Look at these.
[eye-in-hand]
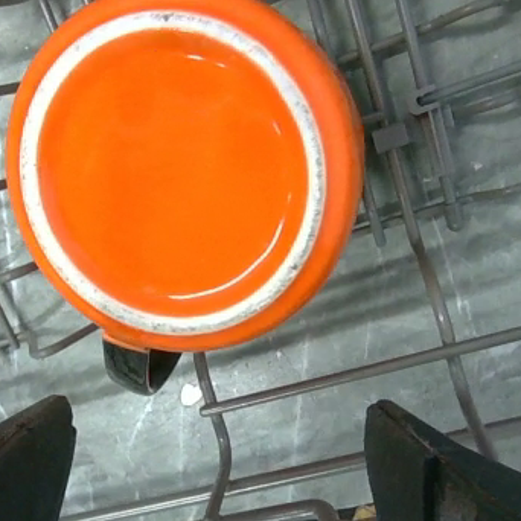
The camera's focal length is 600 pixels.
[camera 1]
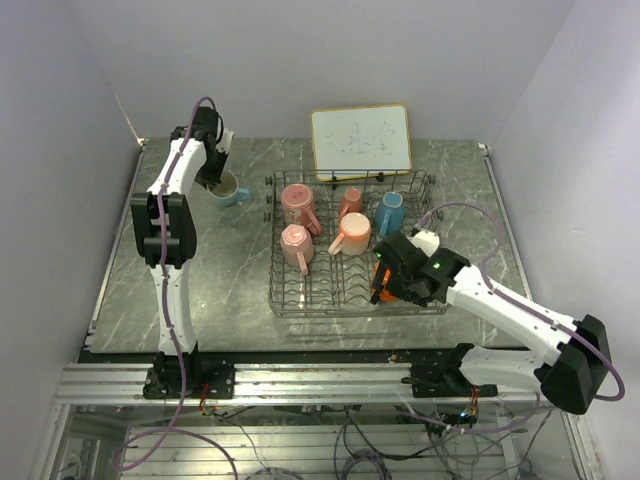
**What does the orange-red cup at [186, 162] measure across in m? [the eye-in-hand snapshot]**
0.079 m

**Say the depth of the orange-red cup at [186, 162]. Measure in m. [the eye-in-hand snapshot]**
0.134 m

